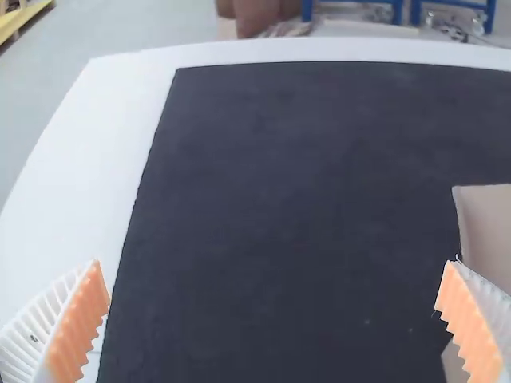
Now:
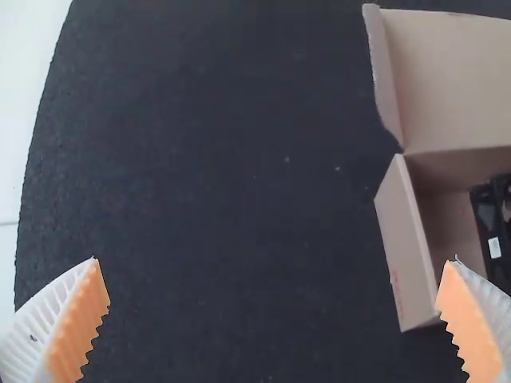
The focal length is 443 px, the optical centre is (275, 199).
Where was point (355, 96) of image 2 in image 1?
[425, 265]
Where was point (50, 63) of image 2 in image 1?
[133, 207]
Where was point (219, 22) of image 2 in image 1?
[301, 192]
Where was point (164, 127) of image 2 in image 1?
[254, 288]
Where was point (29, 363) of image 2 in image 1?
on the gripper
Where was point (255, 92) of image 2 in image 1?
[338, 262]
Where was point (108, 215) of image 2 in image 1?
[199, 362]
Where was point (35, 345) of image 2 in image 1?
on the gripper
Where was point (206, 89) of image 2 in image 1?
[293, 257]
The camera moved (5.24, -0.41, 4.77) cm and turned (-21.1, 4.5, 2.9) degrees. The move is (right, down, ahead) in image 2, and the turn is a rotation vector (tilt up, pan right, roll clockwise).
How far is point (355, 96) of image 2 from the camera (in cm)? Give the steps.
Match in image 1: (425, 265)
Lens distortion: too large to triangulate
Estimated depth ≈ 45.2 cm
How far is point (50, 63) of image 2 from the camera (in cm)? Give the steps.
Match in image 1: (133, 207)
Lens distortion: too large to triangulate
Estimated depth ≈ 48.2 cm
